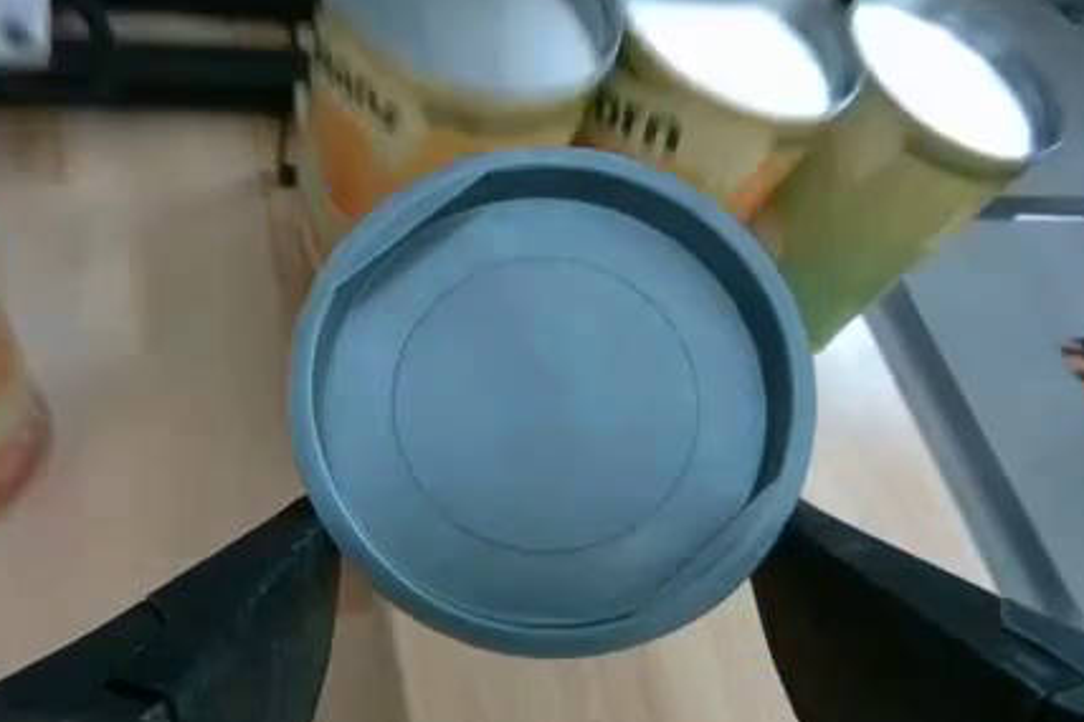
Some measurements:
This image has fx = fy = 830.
If the gripper picked up the can at 733,79, would it bring it closer to the camera or farther from the camera to place it at the blue-grey lid at 553,381? Format: JSON

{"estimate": "closer"}

If the gripper fingers can only open to 10 cm, is the blue-grey lid at 553,381 too wide to fit between them? Format: JSON

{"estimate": false}

Horizontally, relative to the can at 733,79, is the blue-grey lid at 553,381 left or right in the picture? Format: JSON

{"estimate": "left"}

The blue-grey lid at 553,381 stays where it is. Does the can at 733,79 need to move up or down in the image to get there? Format: JSON

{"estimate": "down"}

